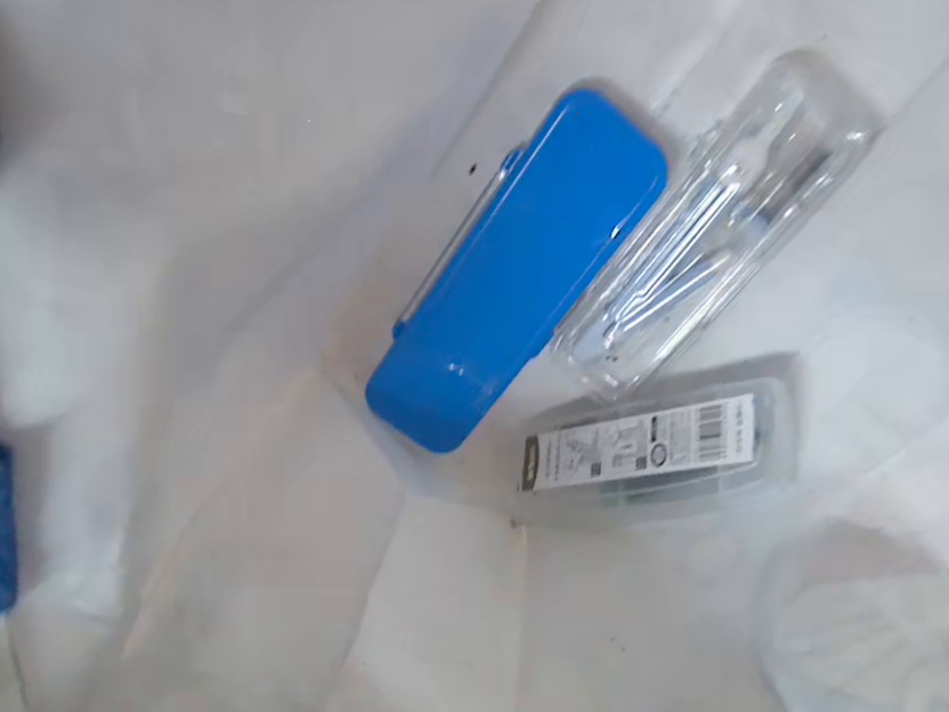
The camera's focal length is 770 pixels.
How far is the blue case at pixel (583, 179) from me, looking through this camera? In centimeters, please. 26.5 centimeters
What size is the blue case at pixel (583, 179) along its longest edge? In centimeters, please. 14.0 centimeters
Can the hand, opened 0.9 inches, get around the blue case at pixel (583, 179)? nope
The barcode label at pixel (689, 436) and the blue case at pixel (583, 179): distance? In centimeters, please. 9.3 centimeters
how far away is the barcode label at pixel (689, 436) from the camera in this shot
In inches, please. 11.1 inches
